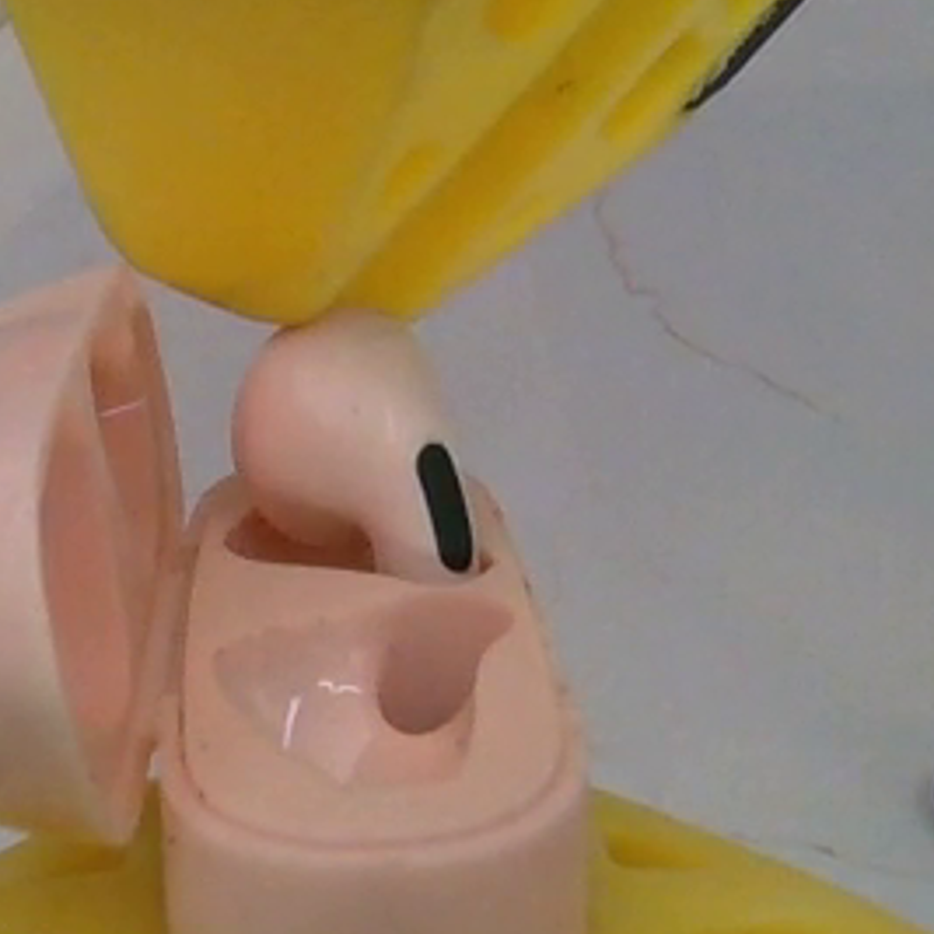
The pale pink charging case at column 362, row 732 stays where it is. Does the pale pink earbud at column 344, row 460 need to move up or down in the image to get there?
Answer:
Down
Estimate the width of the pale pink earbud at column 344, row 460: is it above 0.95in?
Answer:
No
